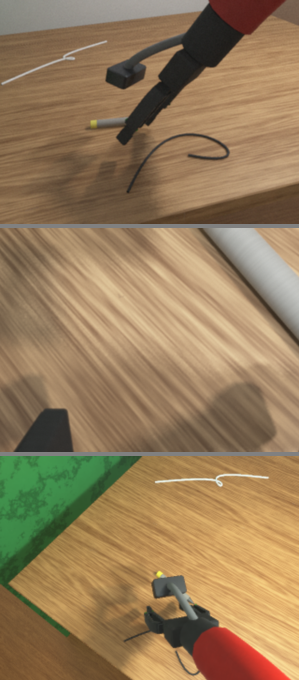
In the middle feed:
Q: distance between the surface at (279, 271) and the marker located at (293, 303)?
0.5 inches
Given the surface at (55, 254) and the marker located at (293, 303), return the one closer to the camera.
The marker located at (293, 303)
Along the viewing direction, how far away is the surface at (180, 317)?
4.7 inches
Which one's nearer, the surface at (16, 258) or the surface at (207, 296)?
The surface at (207, 296)
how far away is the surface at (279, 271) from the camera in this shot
4.0 inches
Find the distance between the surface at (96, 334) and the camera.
4.8 inches
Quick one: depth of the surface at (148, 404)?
4.4 inches
